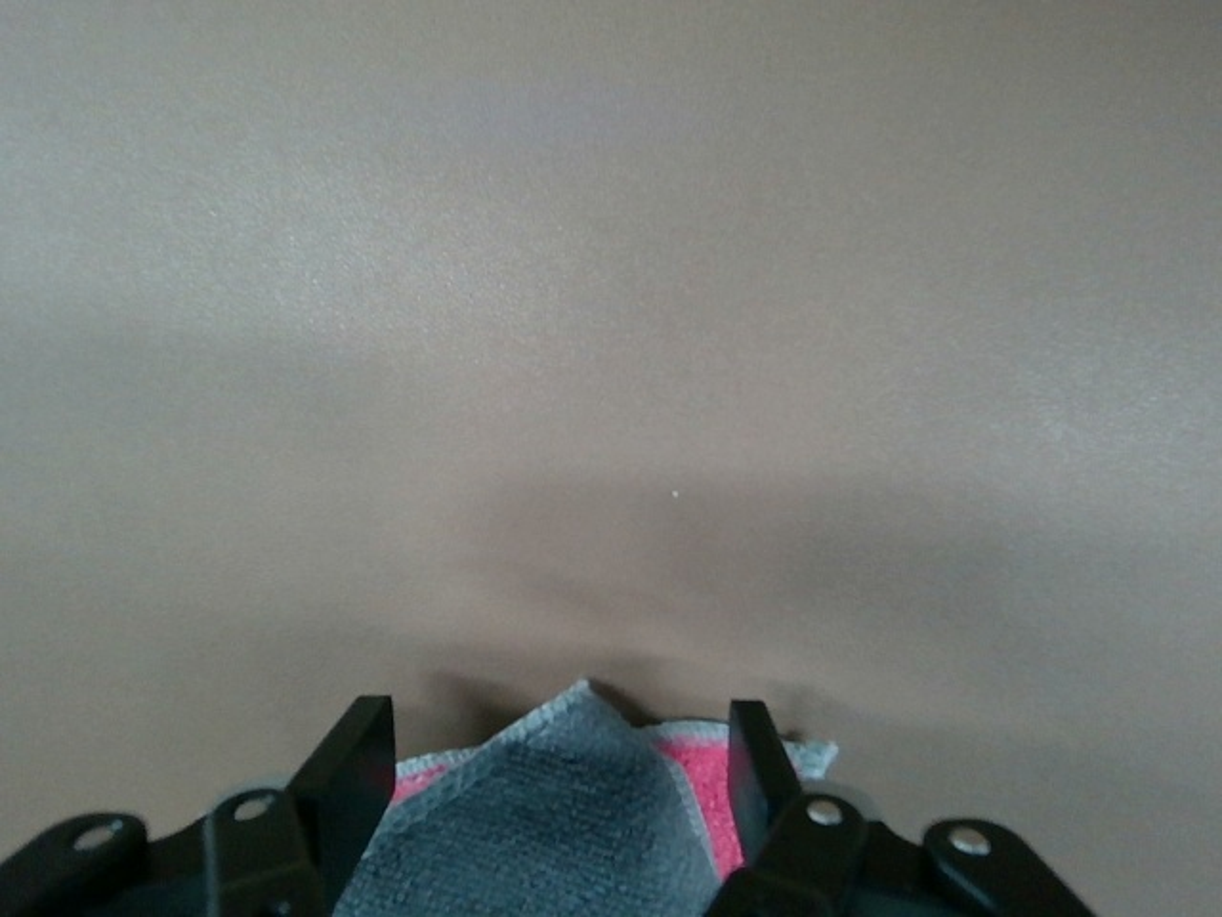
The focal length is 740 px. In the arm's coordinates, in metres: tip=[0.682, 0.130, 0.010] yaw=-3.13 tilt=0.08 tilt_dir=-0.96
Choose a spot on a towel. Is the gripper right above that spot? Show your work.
Towel: at (545, 820)
Where the gripper would land: (567, 729)
Error right in the image ≈ -0.005 m
Error up in the image ≈ -0.017 m
Image right, in the arm's axes = (cos(yaw), sin(yaw)) = (cos(-3.13), sin(-3.13)) = (-1.000, -0.012)
Image up, in the arm's axes = (-sin(yaw), cos(yaw)) = (0.012, -1.000)
Move = error right × image right + error up × image up = -0.005 × (-1.000, -0.012) + (-0.017) × (0.012, -1.000) = (0.005, 0.017) m
New position = tip + move = (0.682, 0.130) + (0.005, 0.017) = (0.687, 0.147) m
Length of the move = √(0.005² + 0.017²) = 0.018 m
Lined up (within 0.02 m)? 0.018 < 0.02, so yes
